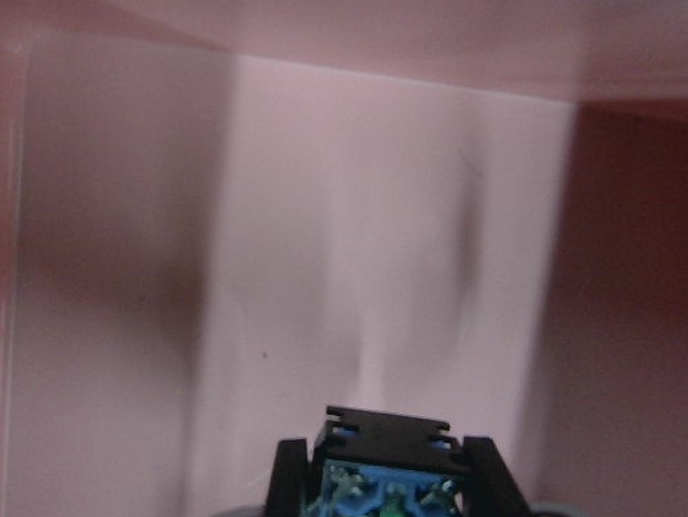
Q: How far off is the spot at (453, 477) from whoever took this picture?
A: About 13.5 cm.
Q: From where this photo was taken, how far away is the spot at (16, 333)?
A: About 18.0 cm.
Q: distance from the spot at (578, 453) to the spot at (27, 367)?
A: About 16.8 cm.
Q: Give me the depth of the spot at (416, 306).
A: About 18.4 cm.
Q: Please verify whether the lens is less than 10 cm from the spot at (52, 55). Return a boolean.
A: False
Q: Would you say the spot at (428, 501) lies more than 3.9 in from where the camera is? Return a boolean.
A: True
